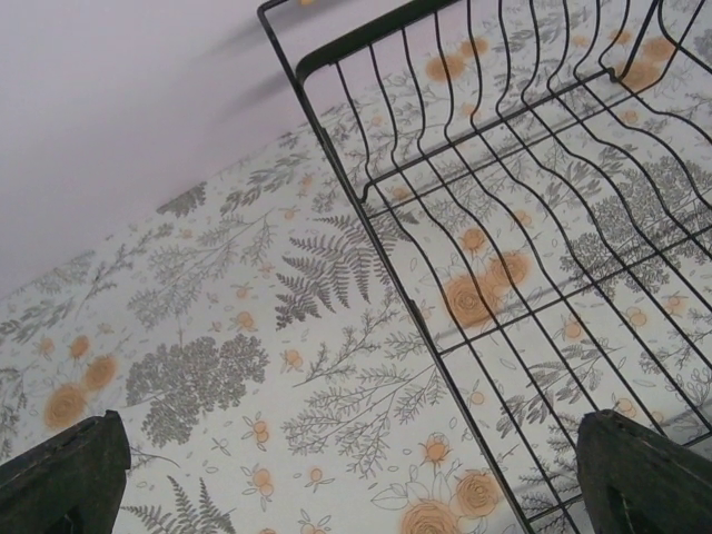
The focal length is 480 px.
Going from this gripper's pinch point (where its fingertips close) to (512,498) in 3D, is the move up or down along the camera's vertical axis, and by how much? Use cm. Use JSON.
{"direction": "down", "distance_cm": 11.7}

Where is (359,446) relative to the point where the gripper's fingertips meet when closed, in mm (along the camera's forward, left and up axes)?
(262, -4, -99)

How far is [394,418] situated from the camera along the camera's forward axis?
1.188 feet

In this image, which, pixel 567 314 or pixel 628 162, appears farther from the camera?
pixel 628 162

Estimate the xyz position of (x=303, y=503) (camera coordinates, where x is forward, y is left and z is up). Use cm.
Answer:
(34.7, 3.8, -17.1)

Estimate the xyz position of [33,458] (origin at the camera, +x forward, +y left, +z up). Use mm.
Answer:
(71, 49, -29)

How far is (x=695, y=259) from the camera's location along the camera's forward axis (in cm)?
37.4

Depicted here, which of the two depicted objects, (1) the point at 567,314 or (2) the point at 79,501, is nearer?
(2) the point at 79,501

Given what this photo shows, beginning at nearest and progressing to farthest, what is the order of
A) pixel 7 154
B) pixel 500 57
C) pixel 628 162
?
pixel 7 154
pixel 628 162
pixel 500 57

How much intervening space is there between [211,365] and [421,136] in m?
0.288

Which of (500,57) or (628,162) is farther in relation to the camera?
(500,57)

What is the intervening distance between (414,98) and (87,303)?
0.387 meters

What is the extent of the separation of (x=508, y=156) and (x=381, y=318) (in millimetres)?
194

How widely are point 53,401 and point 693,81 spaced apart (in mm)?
648

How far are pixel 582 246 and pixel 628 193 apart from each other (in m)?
0.065

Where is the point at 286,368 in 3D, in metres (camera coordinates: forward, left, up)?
(0.394, 0.057, -0.083)

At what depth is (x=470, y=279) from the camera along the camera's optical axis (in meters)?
0.400

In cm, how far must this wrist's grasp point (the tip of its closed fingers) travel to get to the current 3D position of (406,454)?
27.6

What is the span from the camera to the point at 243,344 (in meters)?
0.411

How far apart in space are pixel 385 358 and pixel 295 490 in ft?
0.387

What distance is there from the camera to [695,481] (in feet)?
0.213

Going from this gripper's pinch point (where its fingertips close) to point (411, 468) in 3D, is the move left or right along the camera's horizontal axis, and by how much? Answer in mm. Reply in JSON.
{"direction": "right", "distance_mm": 40}

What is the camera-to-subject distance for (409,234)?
42.9cm

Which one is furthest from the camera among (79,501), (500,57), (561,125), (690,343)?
(500,57)

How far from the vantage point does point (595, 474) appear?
3.49 inches

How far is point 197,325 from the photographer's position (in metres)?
0.427

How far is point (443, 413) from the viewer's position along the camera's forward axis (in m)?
0.357
